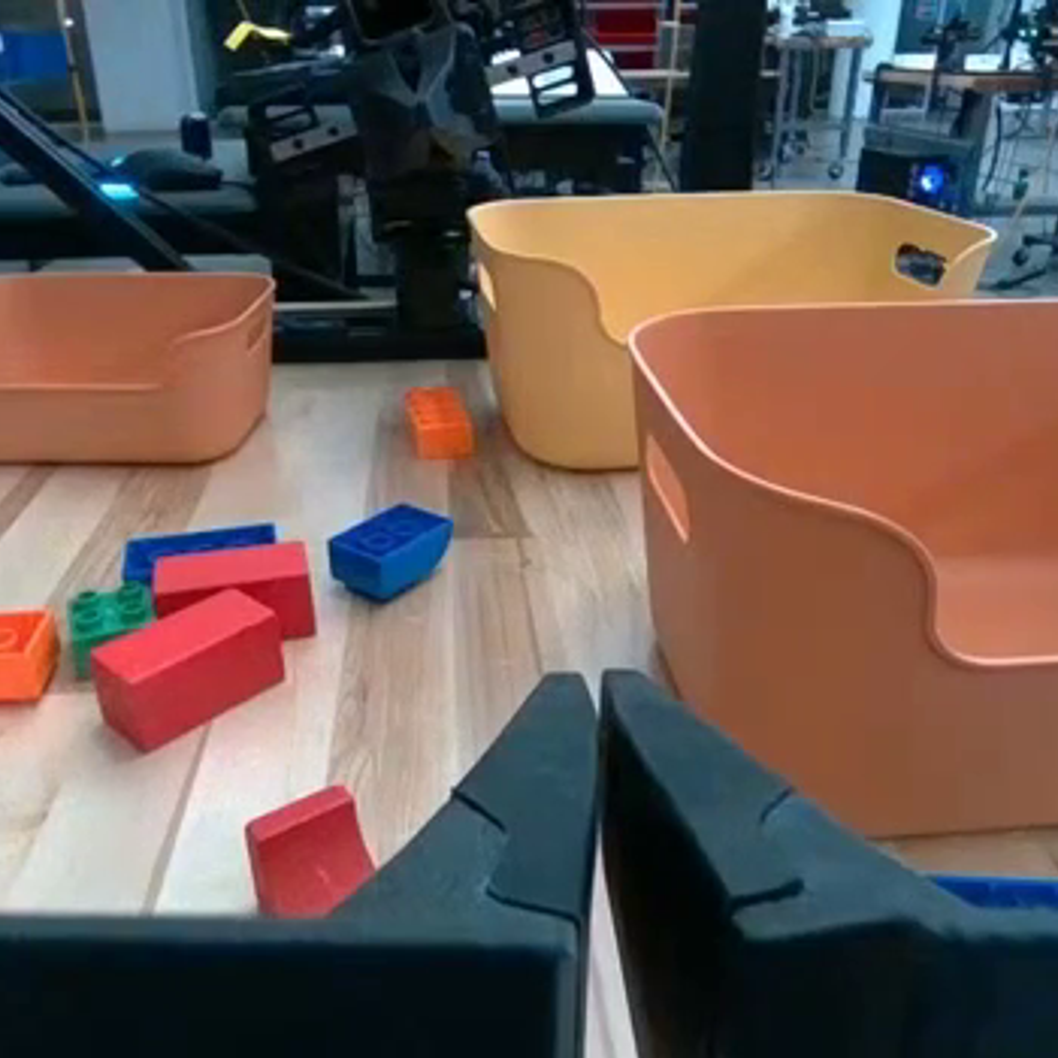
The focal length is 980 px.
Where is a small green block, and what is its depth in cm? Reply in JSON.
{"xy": [104, 615], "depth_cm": 37.7}
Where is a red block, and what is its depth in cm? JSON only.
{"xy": [179, 669], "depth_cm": 33.4}
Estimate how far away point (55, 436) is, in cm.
54.8
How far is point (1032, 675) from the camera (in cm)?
24.8
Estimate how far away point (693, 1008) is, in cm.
6.8
